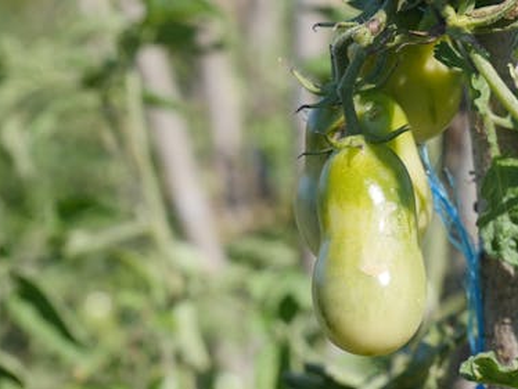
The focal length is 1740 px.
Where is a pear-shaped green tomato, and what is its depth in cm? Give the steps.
Pixel: (367, 252)
Opposite edges: (362, 141), (373, 355)
Apparent size = √((373 − 362)² + (355 − 141)²) = 214 px
True size ≈ 8.3 cm
Distance from the camera = focal length × true size / apparent size = 1740 × 8.3 / 214 = 67.5 cm
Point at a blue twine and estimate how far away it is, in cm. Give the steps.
Pixel: (461, 247)
Opposite edges: (423, 144), (481, 349)
Apparent size = √((481 − 423)² + (349 − 144)²) = 213 px
True size ≈ 9.6 cm
Distance from the camera = focal length × true size / apparent size = 1740 × 9.6 / 213 = 78.4 cm
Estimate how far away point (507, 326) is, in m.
0.75
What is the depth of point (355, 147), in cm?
68.3
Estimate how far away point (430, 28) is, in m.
0.68
